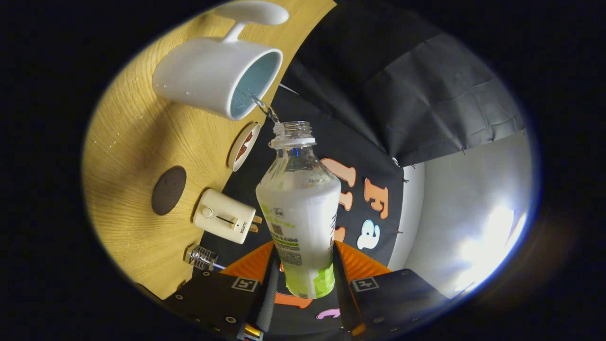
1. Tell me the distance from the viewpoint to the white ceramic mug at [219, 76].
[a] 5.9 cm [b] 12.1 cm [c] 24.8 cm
a
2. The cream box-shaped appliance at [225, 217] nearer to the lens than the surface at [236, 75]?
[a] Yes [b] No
b
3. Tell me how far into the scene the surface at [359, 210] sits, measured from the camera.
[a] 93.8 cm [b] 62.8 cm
a
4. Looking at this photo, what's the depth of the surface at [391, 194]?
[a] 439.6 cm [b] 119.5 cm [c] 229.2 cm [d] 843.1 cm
b
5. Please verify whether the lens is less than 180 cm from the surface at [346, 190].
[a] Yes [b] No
a
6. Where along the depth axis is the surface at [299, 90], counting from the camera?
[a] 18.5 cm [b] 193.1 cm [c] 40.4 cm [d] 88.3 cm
d
